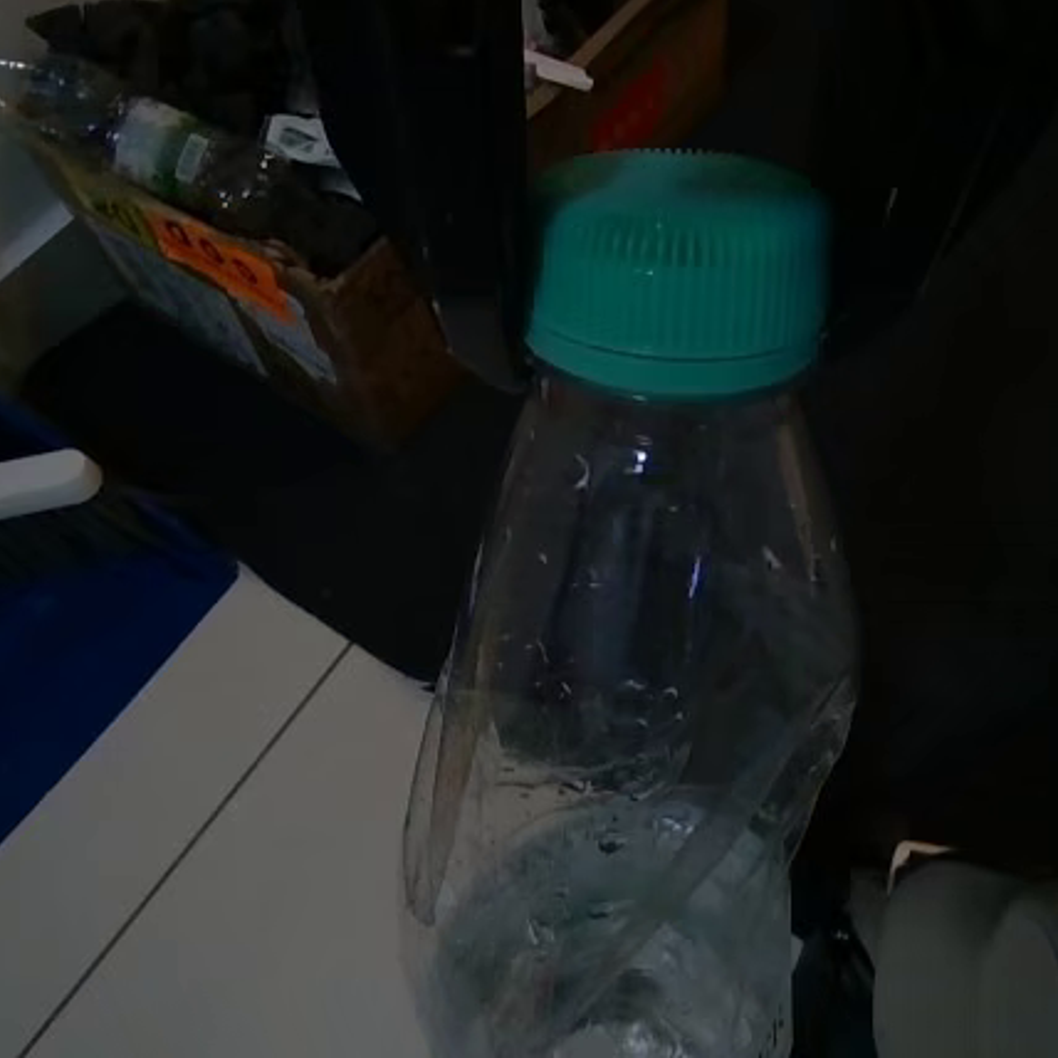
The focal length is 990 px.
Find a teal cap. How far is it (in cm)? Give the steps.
Location: (681, 290)
Endpoints: (540, 269), (826, 281)
Span in pixels = sqrt((826 - 540)**2 + (281 - 269)**2) = 286 px
Actual span ~ 2.5 cm
Distance from the camera = focal length * actual span / span in pixels = 990 * 2.5 / 286 = 8.7 cm
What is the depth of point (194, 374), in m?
0.771
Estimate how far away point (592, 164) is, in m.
0.090
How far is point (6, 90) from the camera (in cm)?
64.1
